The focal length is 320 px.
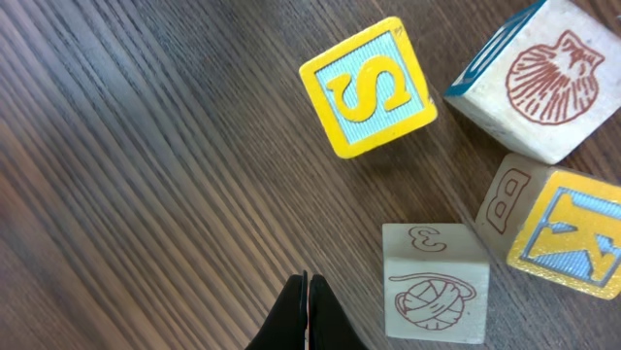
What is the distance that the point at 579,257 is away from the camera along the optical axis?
84 mm

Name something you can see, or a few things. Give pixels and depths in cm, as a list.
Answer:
- shell block (543,79): 7.7 cm
- cream yarn-ball block (434,282): 9.5 cm
- yellow-and-blue block (572,233): 8.3 cm

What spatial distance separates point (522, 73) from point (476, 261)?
5.3 centimetres

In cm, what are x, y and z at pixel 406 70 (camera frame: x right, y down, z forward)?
(2.6, -2.7, 8.3)

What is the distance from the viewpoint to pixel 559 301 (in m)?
0.12

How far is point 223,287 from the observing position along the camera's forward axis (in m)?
0.15

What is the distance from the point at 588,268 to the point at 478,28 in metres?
0.08

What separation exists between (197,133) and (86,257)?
0.10 meters

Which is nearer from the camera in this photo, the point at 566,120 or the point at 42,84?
the point at 566,120

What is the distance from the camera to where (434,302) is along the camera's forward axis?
0.10 metres

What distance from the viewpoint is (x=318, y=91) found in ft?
0.29

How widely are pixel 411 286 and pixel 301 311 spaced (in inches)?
1.68

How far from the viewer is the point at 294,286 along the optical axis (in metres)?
0.08

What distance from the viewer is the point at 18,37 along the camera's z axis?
140 mm

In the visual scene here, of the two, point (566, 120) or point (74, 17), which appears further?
point (74, 17)

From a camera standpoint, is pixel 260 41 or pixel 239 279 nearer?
pixel 260 41

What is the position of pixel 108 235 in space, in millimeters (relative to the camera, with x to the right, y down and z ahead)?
(-100, 31, 156)

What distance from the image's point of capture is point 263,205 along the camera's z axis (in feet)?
0.44
